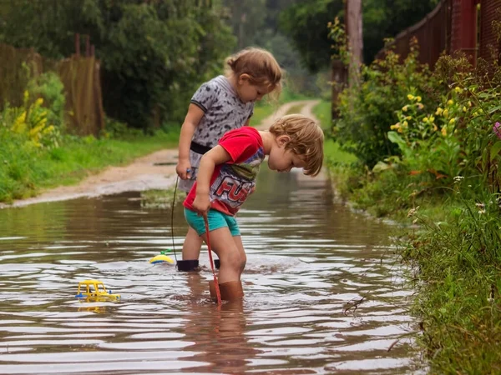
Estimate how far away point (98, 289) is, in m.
6.23
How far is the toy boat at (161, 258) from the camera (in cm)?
779.7
